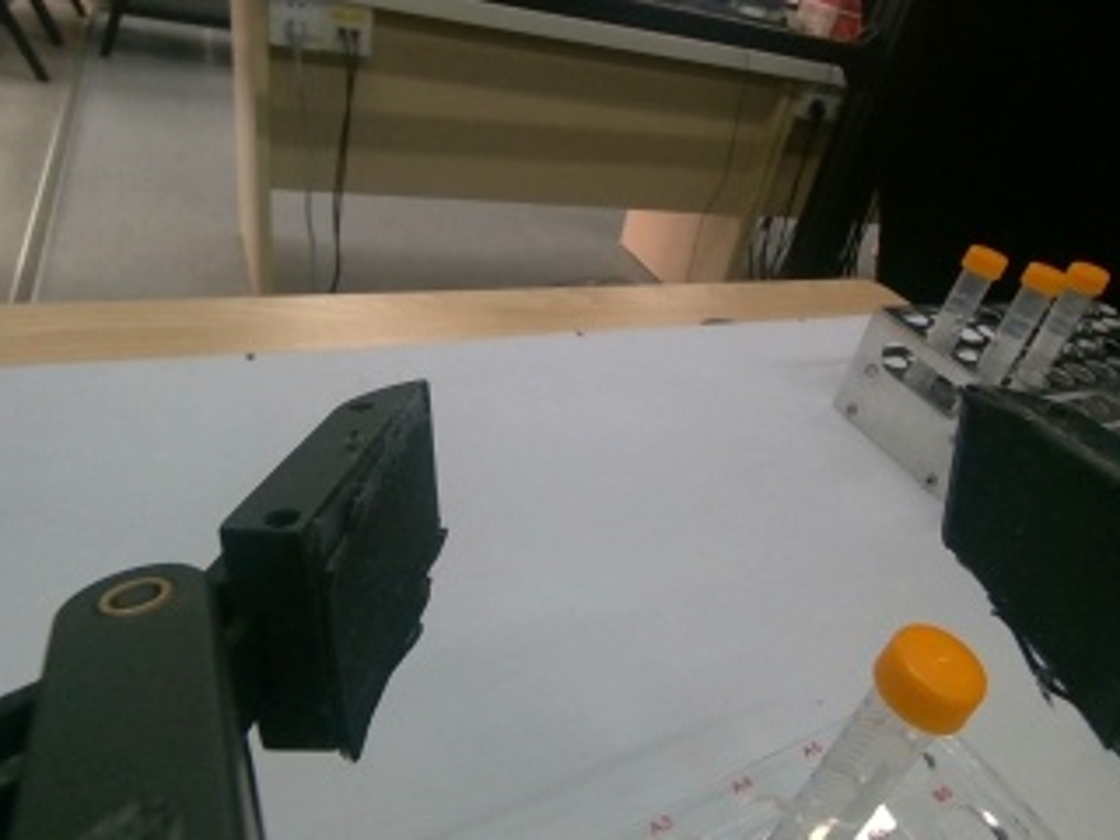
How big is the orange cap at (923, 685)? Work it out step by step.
Real size: about 2.1 cm
Edge pixels: (899, 716), (958, 642)
Apparent size = sqrt((958 - 899)^2 + (716 - 642)^2) = 95 px
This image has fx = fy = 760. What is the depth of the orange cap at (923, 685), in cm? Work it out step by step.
Depth = focal length * real size / apparent size = 760 * 2.1 / 95 = 16.8 cm
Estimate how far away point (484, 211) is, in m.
2.532
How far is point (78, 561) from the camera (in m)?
0.277
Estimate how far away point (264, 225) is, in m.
1.511
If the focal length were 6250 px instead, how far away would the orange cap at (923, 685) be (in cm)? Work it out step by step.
Depth = focal length * real size / apparent size = 6250 * 2.1 / 95 = 138.2 cm
